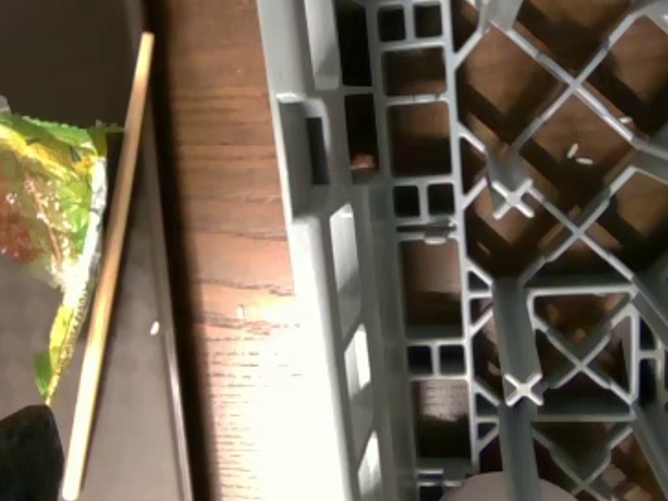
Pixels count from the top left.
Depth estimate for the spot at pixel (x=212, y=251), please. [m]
Approximately 0.276 meters.
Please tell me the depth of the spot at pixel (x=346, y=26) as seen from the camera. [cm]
Approximately 22.3 centimeters.
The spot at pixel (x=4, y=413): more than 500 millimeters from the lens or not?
No.
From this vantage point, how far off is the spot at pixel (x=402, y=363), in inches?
Approximately 9.6 inches.
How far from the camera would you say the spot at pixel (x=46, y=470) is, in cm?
Approximately 9.2 centimeters.
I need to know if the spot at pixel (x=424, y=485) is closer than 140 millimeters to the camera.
No.
